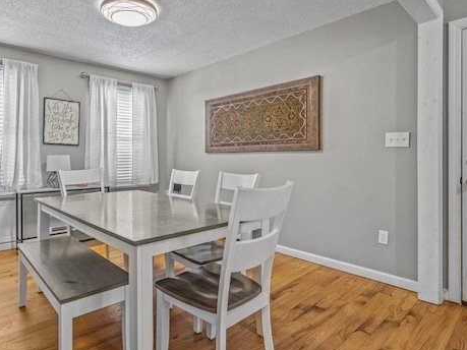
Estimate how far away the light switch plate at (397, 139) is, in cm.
248.5
